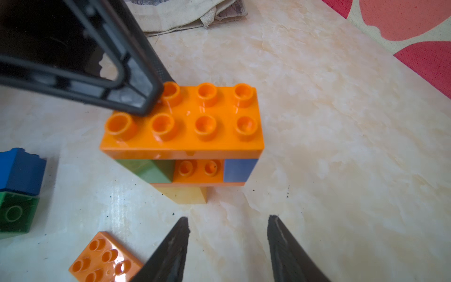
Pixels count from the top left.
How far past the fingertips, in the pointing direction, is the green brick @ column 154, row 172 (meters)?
Around 0.005 meters
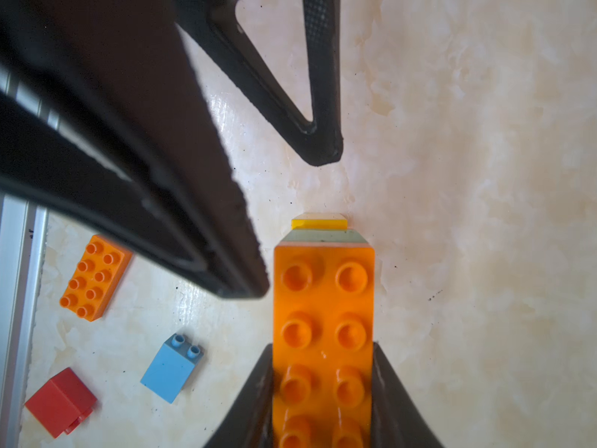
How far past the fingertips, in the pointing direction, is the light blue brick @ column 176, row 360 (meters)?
Around 0.074 meters
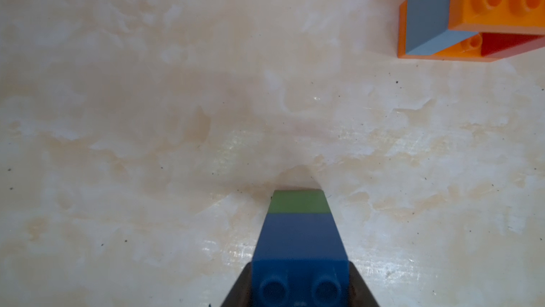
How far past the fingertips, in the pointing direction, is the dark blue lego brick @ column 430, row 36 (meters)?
Around 0.065 meters
